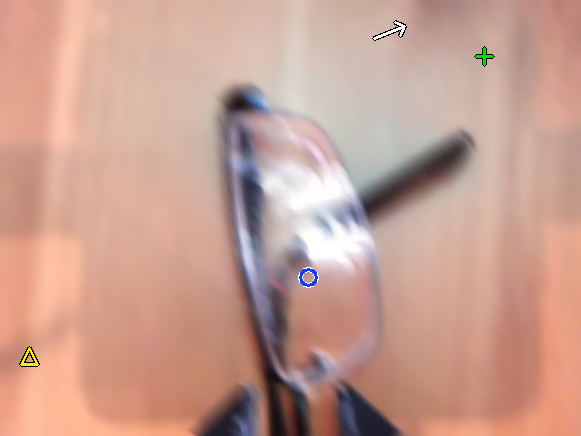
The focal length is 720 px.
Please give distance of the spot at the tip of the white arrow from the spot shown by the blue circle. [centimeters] 5.5cm
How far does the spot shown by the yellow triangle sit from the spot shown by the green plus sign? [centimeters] 11.0cm
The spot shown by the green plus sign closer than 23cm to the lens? Yes
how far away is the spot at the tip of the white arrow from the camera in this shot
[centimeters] 15.1cm
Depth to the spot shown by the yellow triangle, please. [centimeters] 14.3cm
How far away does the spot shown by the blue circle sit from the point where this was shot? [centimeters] 14.5cm
